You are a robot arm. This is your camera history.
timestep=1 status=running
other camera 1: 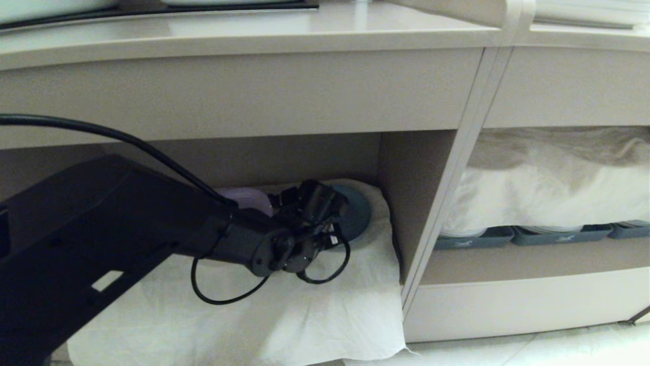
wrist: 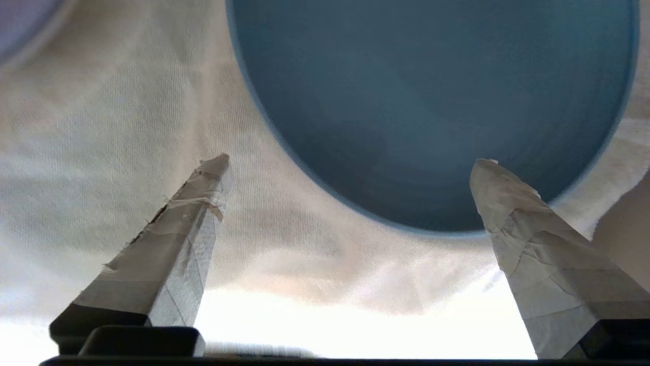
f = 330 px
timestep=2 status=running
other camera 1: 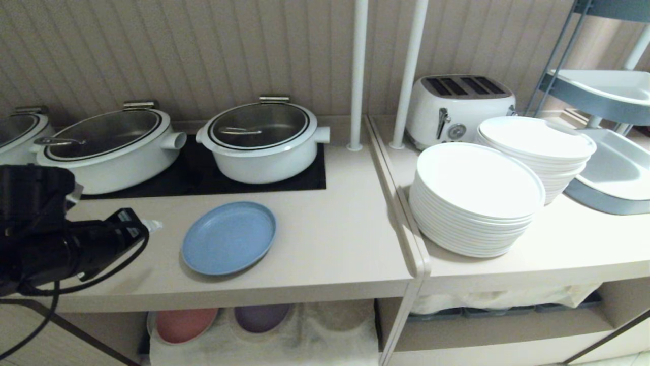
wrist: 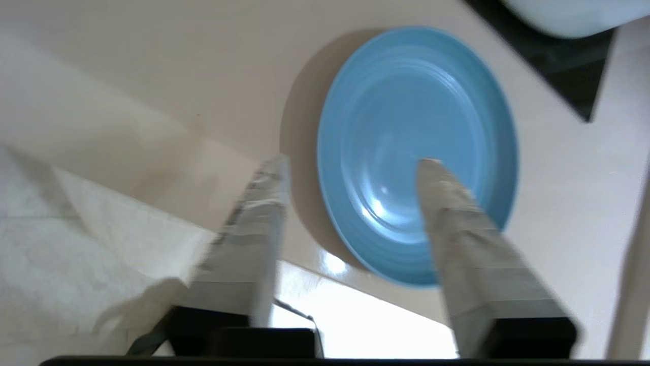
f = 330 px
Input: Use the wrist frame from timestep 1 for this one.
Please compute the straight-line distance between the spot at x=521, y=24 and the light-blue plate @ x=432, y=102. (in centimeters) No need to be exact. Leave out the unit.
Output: 7
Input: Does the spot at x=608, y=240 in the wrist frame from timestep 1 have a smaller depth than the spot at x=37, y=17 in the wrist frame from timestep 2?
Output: No.
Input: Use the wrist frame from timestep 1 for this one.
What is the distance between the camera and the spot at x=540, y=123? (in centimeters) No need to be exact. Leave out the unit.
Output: 19
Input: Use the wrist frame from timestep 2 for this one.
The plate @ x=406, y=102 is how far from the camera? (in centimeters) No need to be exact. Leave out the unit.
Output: 28
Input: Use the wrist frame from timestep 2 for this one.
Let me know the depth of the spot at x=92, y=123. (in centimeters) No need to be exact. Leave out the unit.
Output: 19
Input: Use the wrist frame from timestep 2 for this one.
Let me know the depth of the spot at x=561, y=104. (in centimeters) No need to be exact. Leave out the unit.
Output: 38
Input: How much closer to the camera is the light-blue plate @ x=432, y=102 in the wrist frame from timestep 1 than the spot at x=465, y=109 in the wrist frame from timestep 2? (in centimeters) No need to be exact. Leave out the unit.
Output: 12
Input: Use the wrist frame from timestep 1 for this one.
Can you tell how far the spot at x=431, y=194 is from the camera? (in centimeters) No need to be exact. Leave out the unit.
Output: 18
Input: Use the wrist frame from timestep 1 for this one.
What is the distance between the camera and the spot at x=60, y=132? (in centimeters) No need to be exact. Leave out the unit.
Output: 16
